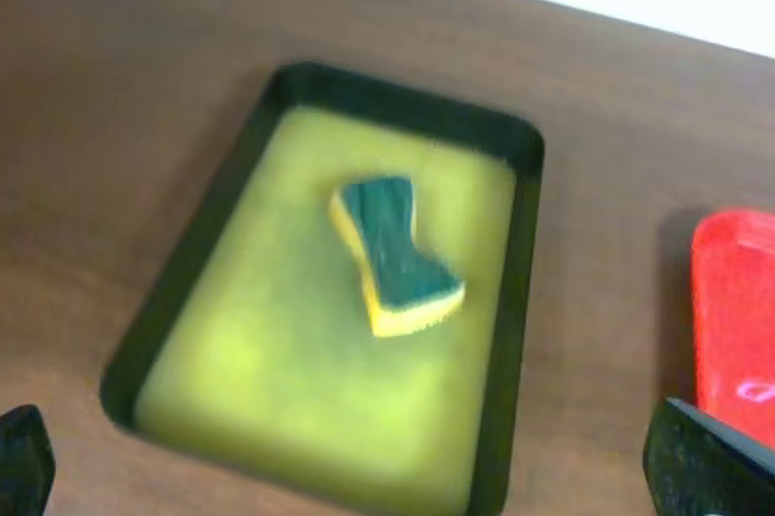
* **left or right from the gripper to the sponge:** Right
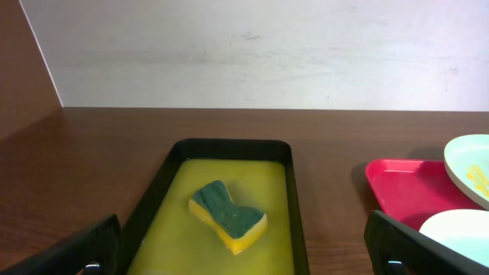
* **left or right from the gripper to the red tray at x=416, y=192:** Right
